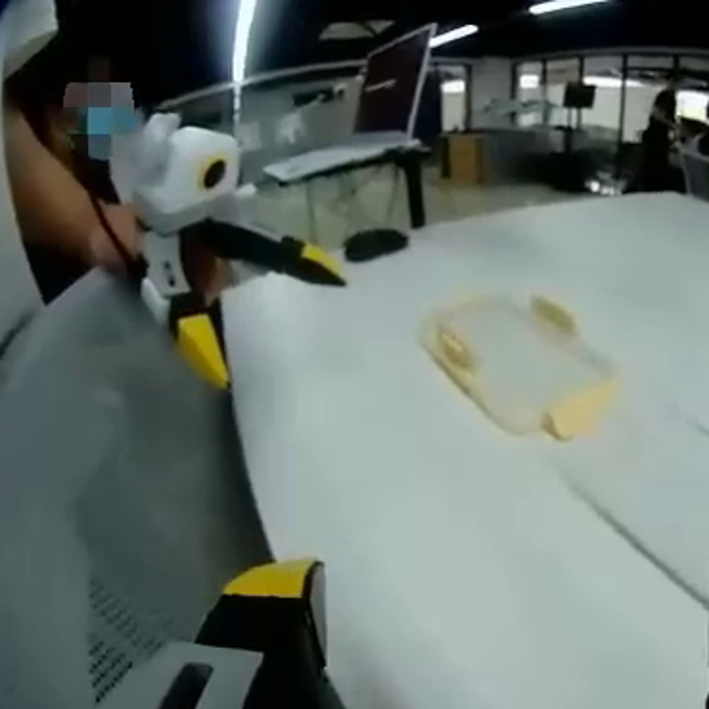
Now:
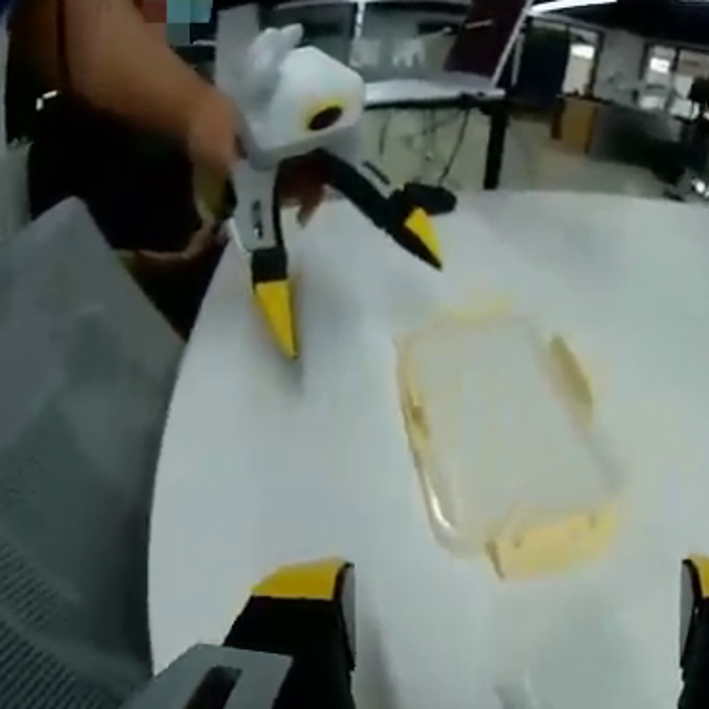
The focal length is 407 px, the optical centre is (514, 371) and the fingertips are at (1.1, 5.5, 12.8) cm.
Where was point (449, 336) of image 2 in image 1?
[452, 317]
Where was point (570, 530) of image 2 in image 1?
[593, 401]
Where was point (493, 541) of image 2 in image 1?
[549, 417]
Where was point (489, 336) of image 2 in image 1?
[481, 313]
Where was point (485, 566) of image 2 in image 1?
[545, 437]
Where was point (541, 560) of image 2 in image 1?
[583, 421]
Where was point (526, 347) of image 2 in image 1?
[510, 313]
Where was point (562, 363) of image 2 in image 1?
[544, 313]
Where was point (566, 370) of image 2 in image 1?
[549, 317]
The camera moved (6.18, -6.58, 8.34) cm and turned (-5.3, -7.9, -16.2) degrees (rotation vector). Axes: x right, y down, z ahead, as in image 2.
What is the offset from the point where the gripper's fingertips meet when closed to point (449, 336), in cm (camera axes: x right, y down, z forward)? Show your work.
Same point in image 1: (452, 317)
Lens distortion: small
With the camera's turn undone = (452, 317) rotated by (5.3, 7.9, 16.2) degrees = (530, 272)
Disparity in x = 530 - 449 = 81 px
Pixels from centre = 530 - 514 = 16 px
Depth = (focal length * move right - pixels from centre * move ahead) / disparity = (407 * 6.18 - 16 * 8.34) / 81 = (2515.26 - 133.44) / 81 = 2381.82 / 81 = 29.4 cm
Right of the camera = (x - centre x) * depth / focal length = (449 - 514) * 29.4 / 407 = -4.7 cm
Down from the camera = (y - centre y) * depth / focal length = (336 - 371) * 29.4 / 407 = -2.5 cm
Offset = (right, down, depth) - fingertips = (-4.7, -2.5, 29.4) - (1.1, 5.5, 12.8) = (-5.8, -8.0, 16.6) cm
Between the fingers? no
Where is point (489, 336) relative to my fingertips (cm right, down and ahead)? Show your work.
Same point in image 1: (481, 313)
Lens distortion: small
With the camera's turn undone = (481, 313) rotated by (5.3, 7.9, 16.2) degrees = (560, 275)
Disparity in x = 560 - 489 = 71 px
Pixels from centre = 560 - 514 = 46 px
Depth = (focal length * move right - pixels from centre * move ahead) / disparity = (407 * 6.18 - 46 * 8.34) / 71 = (2515.26 - 383.64) / 71 = 2131.62 / 71 = 30.0 cm
Right of the camera = (x - centre x) * depth / focal length = (489 - 514) * 30.0 / 407 = -1.8 cm
Down from the camera = (y - centre y) * depth / focal length = (336 - 371) * 30.0 / 407 = -2.6 cm
Offset = (right, down, depth) - fingertips = (-1.8, -2.6, 30.0) - (1.1, 5.5, 12.8) = (-2.9, -8.1, 17.2) cm
Between the fingers? no
